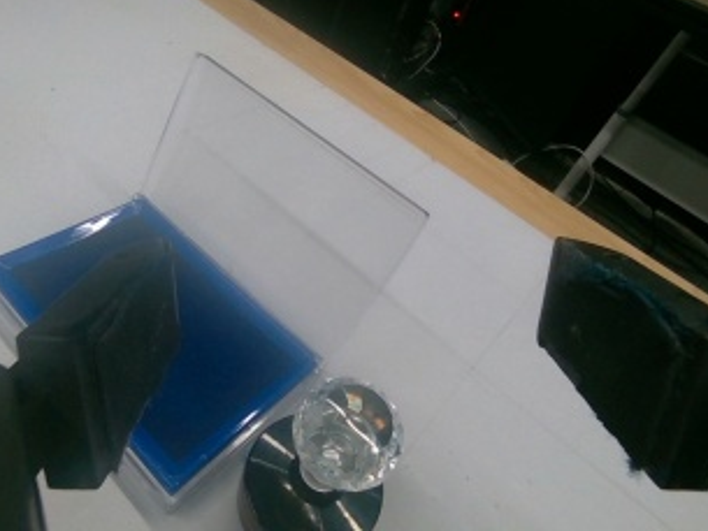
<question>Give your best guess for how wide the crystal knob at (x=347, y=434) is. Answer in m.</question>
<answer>About 0.033 m across.</answer>
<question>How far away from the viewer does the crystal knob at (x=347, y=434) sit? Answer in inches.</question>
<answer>5.8 in.</answer>
